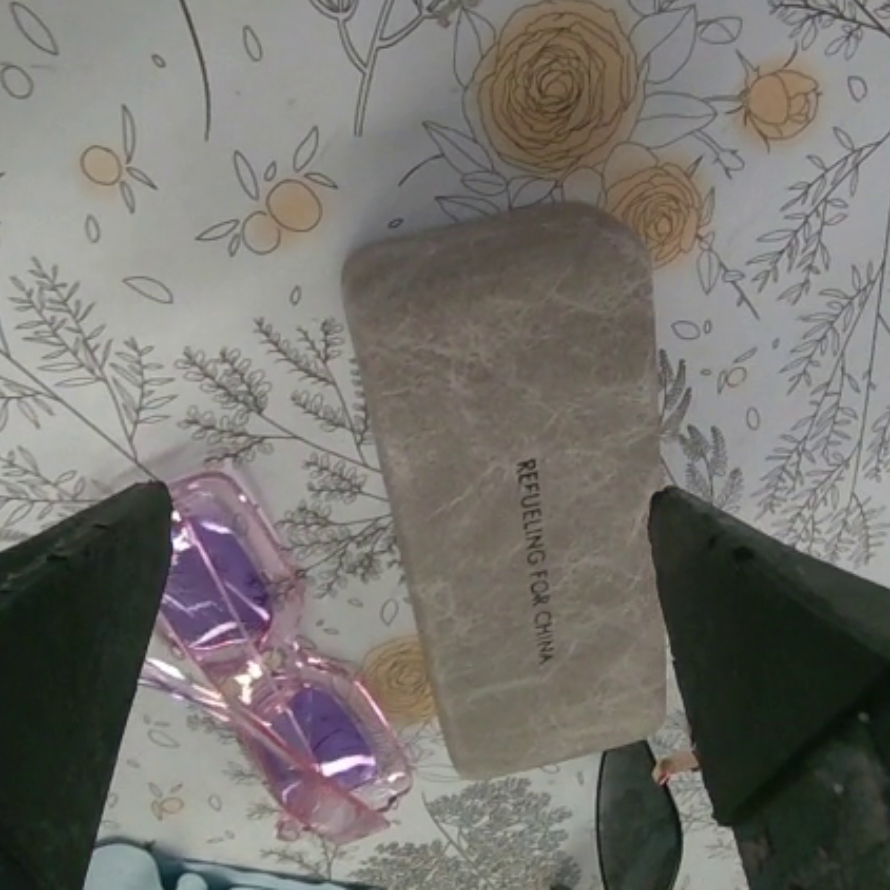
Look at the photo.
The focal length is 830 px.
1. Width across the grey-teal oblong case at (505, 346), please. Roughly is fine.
6 centimetres.
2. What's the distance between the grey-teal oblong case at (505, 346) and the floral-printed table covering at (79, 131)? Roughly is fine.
10 centimetres.
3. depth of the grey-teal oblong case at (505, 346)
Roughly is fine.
18 centimetres.
